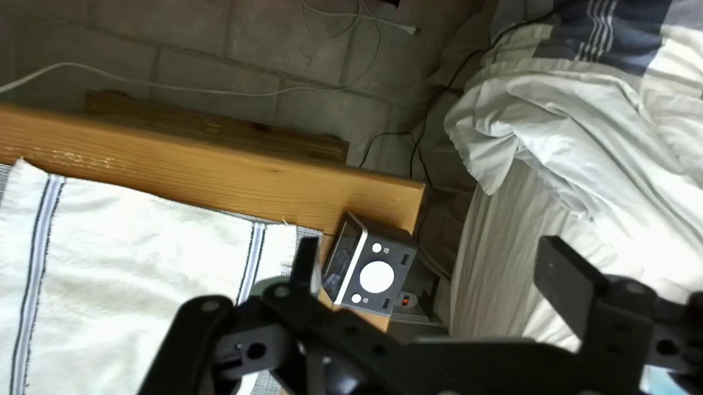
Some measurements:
0.016 m of clearance, enough for the large pale round button near (377, 275)? Answer: No
Estimate, in the real 3D scene, the distance from the large pale round button near (377, 275) to the towel near (116, 251). Answer: 0.303 m
